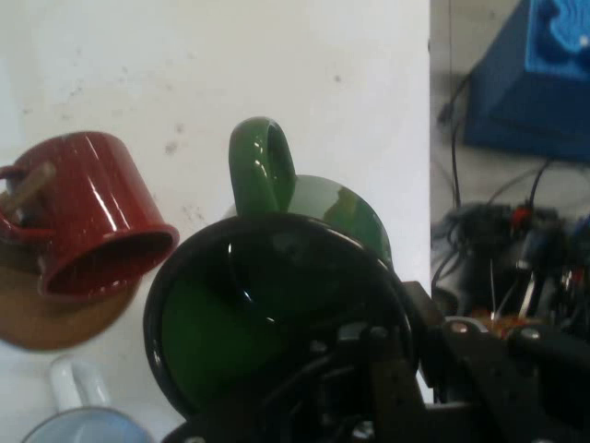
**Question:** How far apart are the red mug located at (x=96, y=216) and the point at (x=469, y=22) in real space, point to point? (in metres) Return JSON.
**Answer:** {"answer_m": 1.09}

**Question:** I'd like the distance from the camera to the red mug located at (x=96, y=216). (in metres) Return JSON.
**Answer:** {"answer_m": 0.37}

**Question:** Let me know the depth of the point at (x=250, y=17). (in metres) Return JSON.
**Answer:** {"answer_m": 0.55}

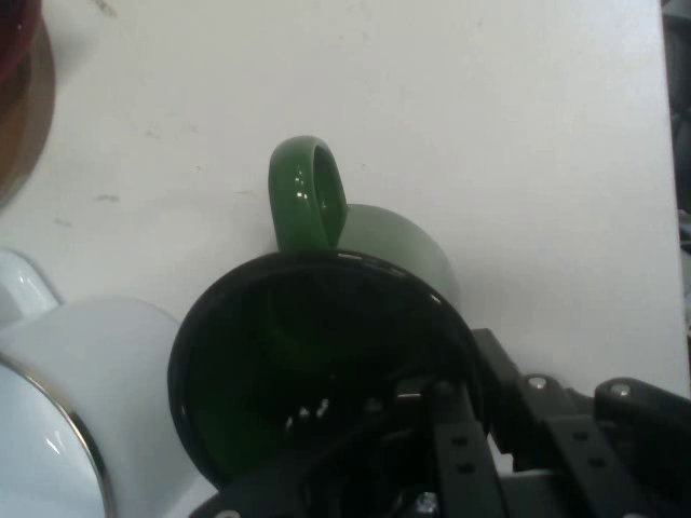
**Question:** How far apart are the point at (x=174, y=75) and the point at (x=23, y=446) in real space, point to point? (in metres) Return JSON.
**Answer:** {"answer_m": 0.19}

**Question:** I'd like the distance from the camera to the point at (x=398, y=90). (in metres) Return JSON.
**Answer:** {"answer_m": 0.27}

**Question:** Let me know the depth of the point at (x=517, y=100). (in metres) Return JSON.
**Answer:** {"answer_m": 0.26}

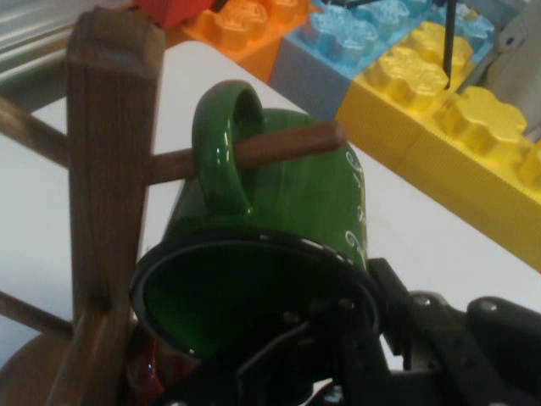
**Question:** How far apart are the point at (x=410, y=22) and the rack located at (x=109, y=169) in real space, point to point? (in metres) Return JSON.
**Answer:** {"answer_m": 1.14}

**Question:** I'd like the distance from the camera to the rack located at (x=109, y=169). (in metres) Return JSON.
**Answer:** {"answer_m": 0.16}

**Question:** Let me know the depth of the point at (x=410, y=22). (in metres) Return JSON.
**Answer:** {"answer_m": 1.16}

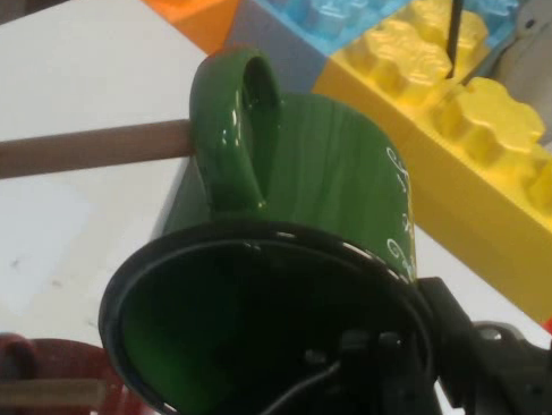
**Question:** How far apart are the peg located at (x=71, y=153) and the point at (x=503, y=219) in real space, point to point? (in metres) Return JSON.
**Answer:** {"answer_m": 0.85}

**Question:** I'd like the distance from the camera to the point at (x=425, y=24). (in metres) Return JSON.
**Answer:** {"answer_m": 1.06}

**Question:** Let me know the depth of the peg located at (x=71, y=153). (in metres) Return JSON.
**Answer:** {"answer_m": 0.17}

